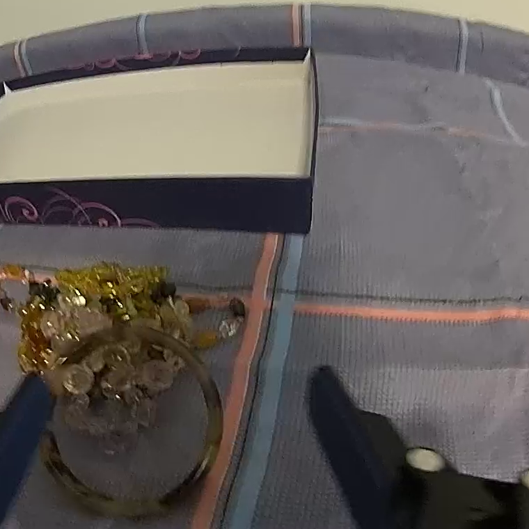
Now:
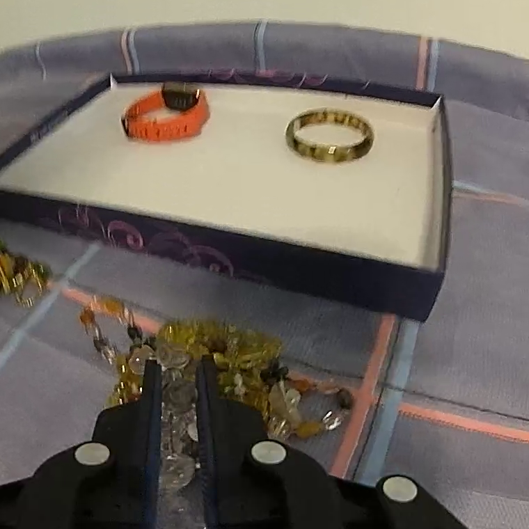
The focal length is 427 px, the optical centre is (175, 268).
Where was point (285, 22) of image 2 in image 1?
[163, 12]
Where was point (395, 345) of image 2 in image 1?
[281, 256]
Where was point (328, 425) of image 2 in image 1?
[225, 333]
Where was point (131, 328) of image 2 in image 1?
[32, 283]
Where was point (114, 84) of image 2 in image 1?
[8, 91]
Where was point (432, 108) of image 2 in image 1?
[304, 62]
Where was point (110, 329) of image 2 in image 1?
[14, 289]
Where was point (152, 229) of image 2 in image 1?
[45, 196]
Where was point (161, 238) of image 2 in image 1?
[54, 204]
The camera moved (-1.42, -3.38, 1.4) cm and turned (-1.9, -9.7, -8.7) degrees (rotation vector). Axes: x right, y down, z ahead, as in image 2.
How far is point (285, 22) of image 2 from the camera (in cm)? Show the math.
Same point in image 1: (163, 12)
Lens distortion: too large to triangulate
Estimated depth ≈ 36.9 cm
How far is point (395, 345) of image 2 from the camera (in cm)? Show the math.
Same point in image 1: (281, 256)
Lens distortion: too large to triangulate
Estimated depth ≈ 16.0 cm
